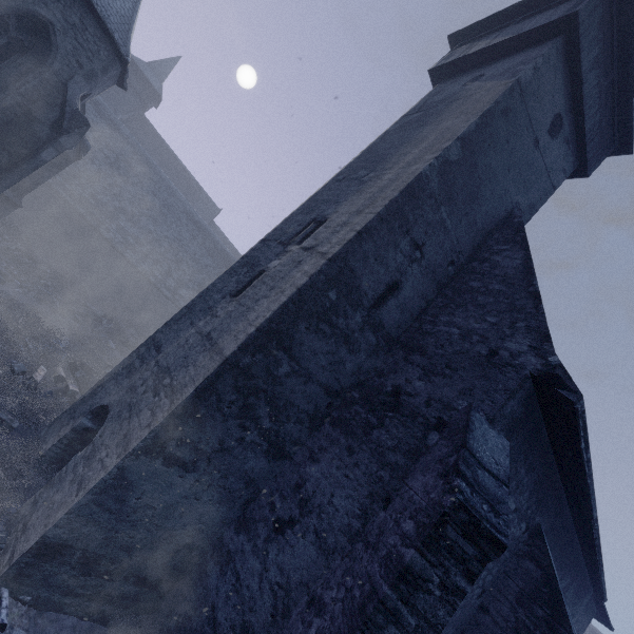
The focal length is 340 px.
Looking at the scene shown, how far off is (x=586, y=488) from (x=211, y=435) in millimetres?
6733

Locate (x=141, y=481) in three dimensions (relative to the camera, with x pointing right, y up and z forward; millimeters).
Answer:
(-2548, -2392, 4925)

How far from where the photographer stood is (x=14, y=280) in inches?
479

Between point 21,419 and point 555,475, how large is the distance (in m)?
11.2

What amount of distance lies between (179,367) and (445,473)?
4.35 m

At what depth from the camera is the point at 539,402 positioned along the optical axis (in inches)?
215

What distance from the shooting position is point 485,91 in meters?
7.29

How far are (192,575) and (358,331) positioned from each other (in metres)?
5.02

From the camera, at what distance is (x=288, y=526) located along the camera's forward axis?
5.36 m

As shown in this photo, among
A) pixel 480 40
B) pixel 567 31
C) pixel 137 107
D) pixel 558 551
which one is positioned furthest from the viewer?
pixel 137 107

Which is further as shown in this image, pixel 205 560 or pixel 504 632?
pixel 504 632

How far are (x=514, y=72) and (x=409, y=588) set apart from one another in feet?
30.8

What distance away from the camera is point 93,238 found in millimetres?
20541

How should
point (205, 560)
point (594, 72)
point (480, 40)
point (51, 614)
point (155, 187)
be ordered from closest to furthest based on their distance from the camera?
point (51, 614) → point (205, 560) → point (594, 72) → point (480, 40) → point (155, 187)

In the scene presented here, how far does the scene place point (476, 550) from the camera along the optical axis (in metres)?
3.47

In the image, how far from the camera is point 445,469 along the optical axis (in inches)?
162

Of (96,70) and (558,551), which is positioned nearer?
(558,551)

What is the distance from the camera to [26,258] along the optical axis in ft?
47.1

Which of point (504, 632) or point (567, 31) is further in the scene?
point (567, 31)

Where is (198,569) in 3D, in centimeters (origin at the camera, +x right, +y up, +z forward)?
(-199, -425, 571)

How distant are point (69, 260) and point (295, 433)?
20.9m

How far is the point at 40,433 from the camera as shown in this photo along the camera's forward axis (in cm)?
707

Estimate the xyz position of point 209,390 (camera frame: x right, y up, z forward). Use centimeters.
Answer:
(-162, -111, 510)
